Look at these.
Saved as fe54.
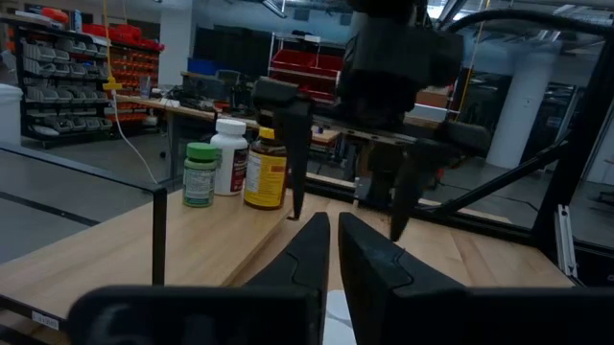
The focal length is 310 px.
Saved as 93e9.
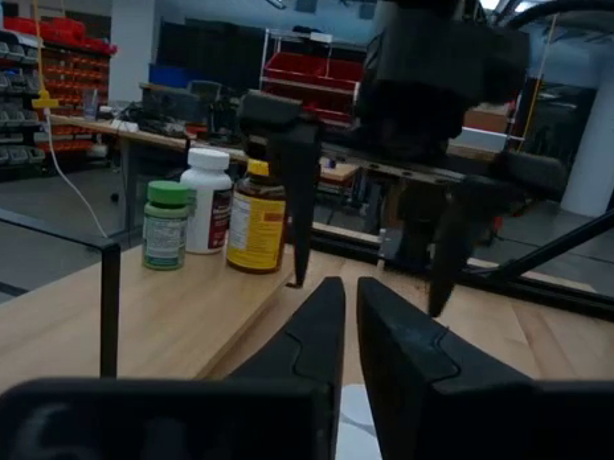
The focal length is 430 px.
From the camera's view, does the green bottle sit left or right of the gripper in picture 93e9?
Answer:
left
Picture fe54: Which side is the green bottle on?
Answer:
left
